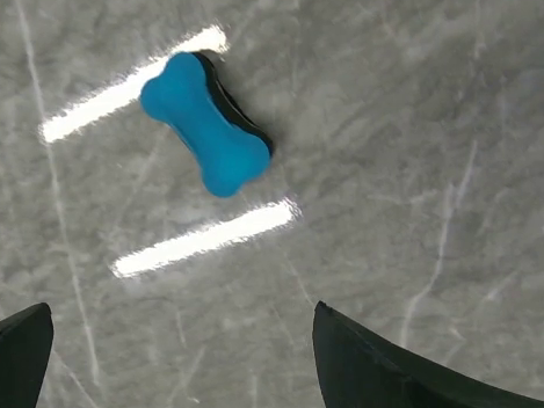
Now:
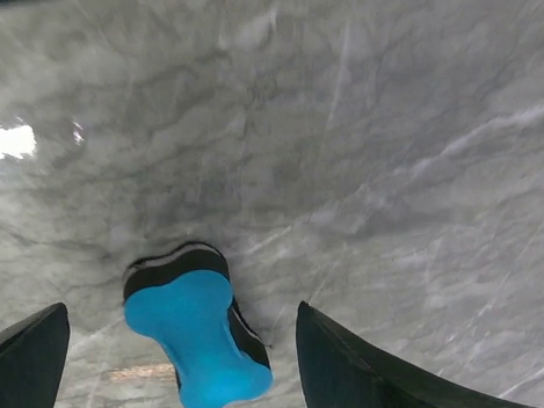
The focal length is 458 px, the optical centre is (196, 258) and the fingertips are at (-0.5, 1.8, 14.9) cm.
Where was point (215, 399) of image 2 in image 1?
[229, 177]
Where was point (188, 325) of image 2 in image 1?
[183, 102]
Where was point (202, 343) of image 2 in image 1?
[198, 117]
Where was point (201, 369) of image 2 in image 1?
[206, 143]
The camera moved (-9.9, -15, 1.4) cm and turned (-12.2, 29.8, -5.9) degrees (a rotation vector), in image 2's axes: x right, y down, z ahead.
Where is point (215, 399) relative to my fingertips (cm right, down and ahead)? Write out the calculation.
Match in image 1: (229, 177)
Lens distortion: small
With the camera's turn undone = (229, 177) rotated by (12.2, -29.8, 5.9) degrees = (-15, 45)
Shift in y = 45 - 399 = -354 px
Pixels from centre = 45 - 258 = -213 px
Depth = (focal length * move down - pixels from centre * move ahead) / shift = (458 * (-15) - (-213) * 1.4) / (-354) = (-6870 - (-298.2)) / (-354) = -6571.8 / (-354) = 18.6 cm
Right of the camera = (x - centre x) * depth / focal length = (215 - 196) * 18.6 / 458 = 0.8 cm
Down from the camera = (y - centre y) * depth / focal length = (399 - 258) * 18.6 / 458 = 5.7 cm
Offset = (right, down, depth) - fingertips = (0.8, 5.7, 18.6) - (-0.5, 1.8, 14.9) = (1.3, 3.9, 3.7) cm
Between the fingers? no
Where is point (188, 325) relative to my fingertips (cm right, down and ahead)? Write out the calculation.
Match in image 1: (183, 102)
Lens distortion: small
With the camera's turn undone = (183, 102) rotated by (12.2, -29.8, 5.9) degrees = (-74, -74)
Shift in y = -74 - 325 = -399 px
Pixels from centre = -74 - 258 = -332 px
Depth = (focal length * move down - pixels from centre * move ahead) / shift = (458 * (-15) - (-332) * 1.4) / (-399) = (-6870 - (-464.8)) / (-399) = -6405.2 / (-399) = 16.1 cm
Right of the camera = (x - centre x) * depth / focal length = (188 - 196) * 16.1 / 458 = -0.3 cm
Down from the camera = (y - centre y) * depth / focal length = (325 - 258) * 16.1 / 458 = 2.4 cm
Offset = (right, down, depth) - fingertips = (-0.3, 2.4, 16.1) - (-0.5, 1.8, 14.9) = (0.2, 0.6, 1.2) cm
Between the fingers? maybe
